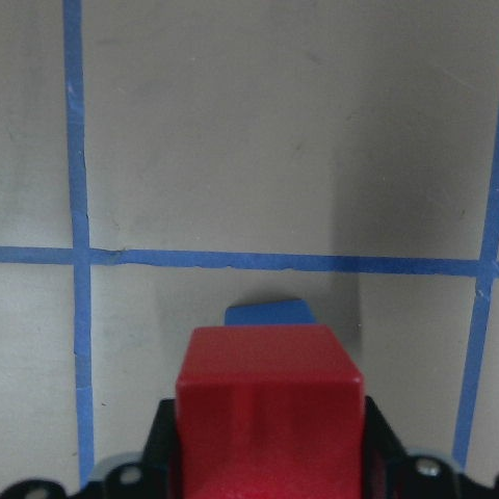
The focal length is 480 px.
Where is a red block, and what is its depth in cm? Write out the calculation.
Location: (271, 397)
Edges: (177, 411), (364, 411)
Size in pixels = 364 - 177 = 187 px
Real size ≈ 5.0 cm
Depth = focal length · real size / size in pixels = 480 · 5.0 / 187 = 12.8 cm
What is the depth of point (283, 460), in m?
0.129
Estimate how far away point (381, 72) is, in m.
0.261
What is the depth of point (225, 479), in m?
0.130
